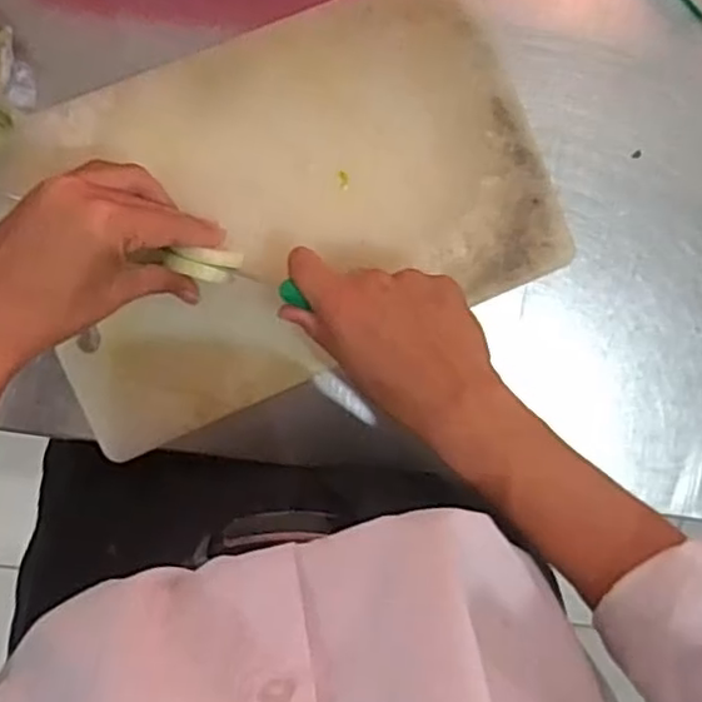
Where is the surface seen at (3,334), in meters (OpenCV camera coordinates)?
(-0.176, -0.009, 0.401)

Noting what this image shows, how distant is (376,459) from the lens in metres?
0.538

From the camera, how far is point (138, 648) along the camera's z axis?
29.7cm

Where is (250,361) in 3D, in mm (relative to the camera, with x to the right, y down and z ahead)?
(-68, 6, 532)

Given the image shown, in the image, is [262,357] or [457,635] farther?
[262,357]

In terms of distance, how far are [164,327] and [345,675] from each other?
300mm

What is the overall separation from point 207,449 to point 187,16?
0.959ft

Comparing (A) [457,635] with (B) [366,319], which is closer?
(A) [457,635]

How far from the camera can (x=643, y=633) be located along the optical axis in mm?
364

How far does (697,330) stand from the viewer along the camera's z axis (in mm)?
580

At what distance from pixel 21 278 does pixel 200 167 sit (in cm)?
15.0

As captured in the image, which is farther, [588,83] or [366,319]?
[588,83]

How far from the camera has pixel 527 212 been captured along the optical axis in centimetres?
53.6

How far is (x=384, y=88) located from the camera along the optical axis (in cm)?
51.1

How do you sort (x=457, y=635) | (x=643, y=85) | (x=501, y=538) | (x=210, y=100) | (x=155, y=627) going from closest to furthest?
1. (x=457, y=635)
2. (x=155, y=627)
3. (x=501, y=538)
4. (x=210, y=100)
5. (x=643, y=85)

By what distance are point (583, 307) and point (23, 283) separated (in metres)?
0.384

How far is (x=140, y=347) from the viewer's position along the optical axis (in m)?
0.523

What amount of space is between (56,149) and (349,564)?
0.341 m

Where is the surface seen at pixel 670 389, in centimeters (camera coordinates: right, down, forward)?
(24.2, 2.9, 58.3)

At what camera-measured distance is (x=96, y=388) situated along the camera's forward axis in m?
0.522

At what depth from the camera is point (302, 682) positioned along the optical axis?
282 millimetres

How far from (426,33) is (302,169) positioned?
0.125m

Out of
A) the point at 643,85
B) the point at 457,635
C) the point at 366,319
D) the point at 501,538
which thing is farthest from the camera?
the point at 643,85
